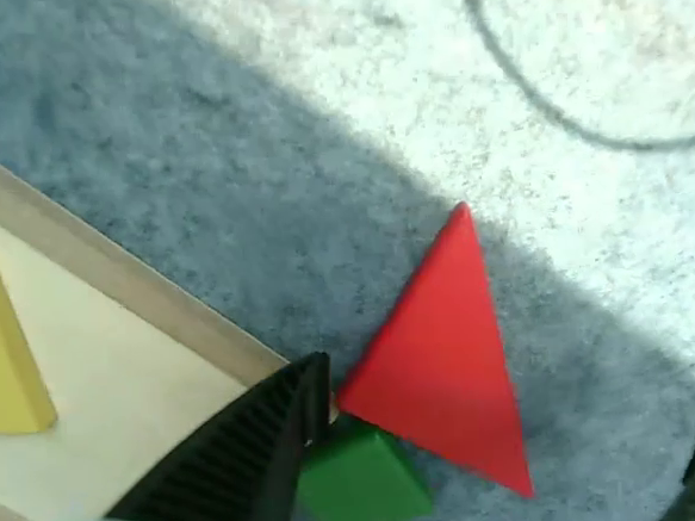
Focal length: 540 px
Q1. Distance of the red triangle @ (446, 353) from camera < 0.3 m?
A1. Yes

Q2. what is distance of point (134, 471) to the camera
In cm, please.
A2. 17.4 cm, roughly.

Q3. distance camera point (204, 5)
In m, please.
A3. Somewhere near 0.123 m.

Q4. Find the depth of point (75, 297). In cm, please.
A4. It's roughly 14.8 cm from the lens.

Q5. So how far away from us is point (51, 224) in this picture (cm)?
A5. The depth is 13.5 cm.

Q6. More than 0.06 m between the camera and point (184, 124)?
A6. Yes

